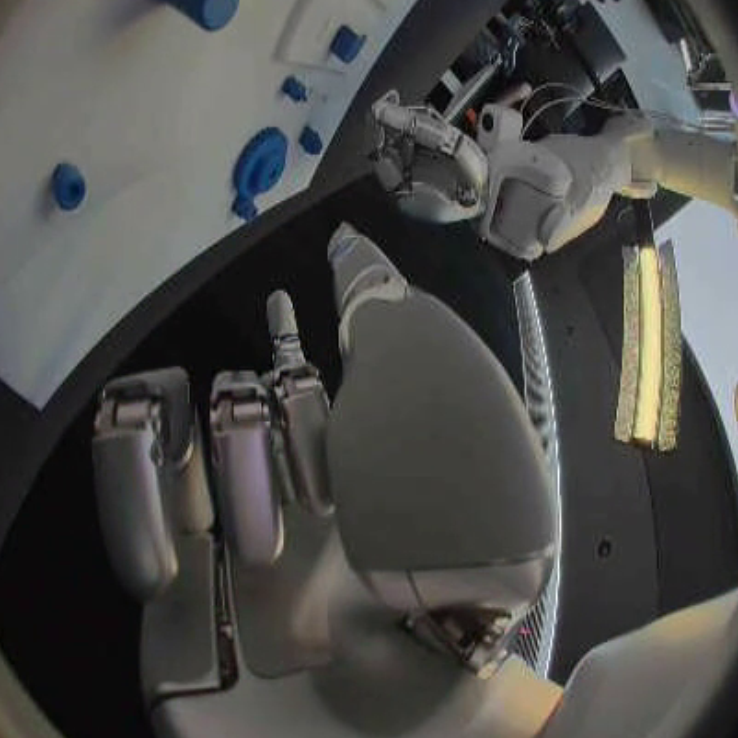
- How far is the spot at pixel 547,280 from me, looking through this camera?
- 1950 millimeters
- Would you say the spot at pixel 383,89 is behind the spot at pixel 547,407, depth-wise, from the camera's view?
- No
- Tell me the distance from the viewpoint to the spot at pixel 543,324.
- 1762 millimeters
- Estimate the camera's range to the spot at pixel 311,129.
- 213 millimeters
